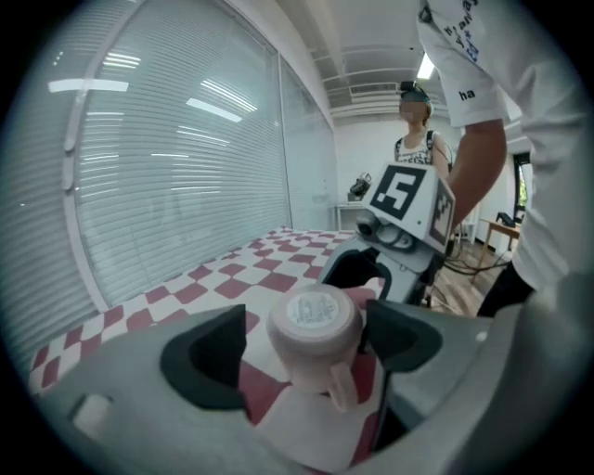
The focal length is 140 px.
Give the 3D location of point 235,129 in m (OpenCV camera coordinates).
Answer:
(-0.326, -0.521, 0.545)

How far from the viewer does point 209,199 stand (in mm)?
479

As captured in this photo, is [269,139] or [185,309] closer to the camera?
[185,309]

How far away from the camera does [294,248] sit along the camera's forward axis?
0.539 meters

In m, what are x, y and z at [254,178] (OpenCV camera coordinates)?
(-0.258, -0.314, 0.706)

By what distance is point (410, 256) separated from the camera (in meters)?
0.111

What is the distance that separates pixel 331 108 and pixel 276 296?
3.597m

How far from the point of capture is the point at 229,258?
472 mm

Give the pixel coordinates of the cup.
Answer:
[315, 326]

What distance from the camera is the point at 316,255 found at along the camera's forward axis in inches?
18.04

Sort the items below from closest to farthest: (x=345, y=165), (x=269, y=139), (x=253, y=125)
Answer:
1. (x=253, y=125)
2. (x=269, y=139)
3. (x=345, y=165)

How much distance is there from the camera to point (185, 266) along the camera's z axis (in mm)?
393

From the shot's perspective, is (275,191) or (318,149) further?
(318,149)

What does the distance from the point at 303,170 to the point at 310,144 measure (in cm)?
44.4

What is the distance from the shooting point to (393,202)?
114 millimetres

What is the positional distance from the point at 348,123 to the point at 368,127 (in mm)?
444

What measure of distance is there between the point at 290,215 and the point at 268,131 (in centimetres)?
61.5

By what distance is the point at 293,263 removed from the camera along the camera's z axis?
1.356 feet
